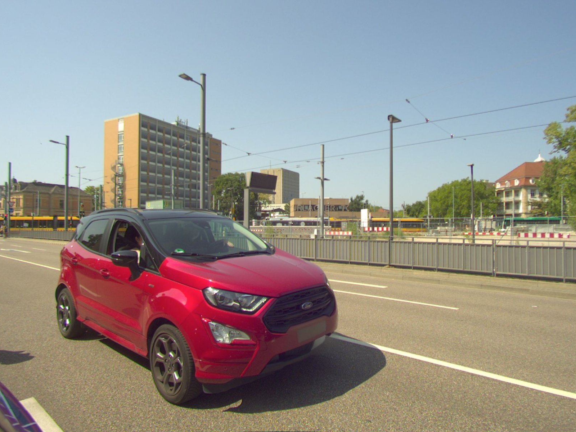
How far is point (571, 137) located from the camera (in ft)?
163

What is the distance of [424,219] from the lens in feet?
81.8

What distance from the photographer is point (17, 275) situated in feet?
34.2

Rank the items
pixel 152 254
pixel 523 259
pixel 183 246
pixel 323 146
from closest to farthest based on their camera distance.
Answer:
1. pixel 152 254
2. pixel 183 246
3. pixel 523 259
4. pixel 323 146

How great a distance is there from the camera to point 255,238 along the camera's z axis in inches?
172

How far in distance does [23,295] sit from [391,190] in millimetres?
9751

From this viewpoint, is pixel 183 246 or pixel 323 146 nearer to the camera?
pixel 183 246

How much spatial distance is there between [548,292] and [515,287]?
620 mm

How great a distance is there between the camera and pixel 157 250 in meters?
4.20

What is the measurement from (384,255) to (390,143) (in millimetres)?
3383

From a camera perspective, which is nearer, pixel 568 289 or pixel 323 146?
pixel 568 289

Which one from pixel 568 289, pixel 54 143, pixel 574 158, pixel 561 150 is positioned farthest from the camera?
pixel 561 150

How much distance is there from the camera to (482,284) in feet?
29.0

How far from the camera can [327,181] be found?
26.3m

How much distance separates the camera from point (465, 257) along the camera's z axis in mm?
9659

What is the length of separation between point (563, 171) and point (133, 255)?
58640 millimetres

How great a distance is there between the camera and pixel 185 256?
180 inches

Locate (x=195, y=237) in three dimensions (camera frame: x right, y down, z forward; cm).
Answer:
(-117, 27, 456)

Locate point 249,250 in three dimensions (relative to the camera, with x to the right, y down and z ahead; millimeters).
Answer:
(-464, 404, 4346)

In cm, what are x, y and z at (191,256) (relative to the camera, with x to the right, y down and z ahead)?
(-123, 50, 455)

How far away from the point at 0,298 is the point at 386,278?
9199 millimetres

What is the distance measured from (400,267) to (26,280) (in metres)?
10.5
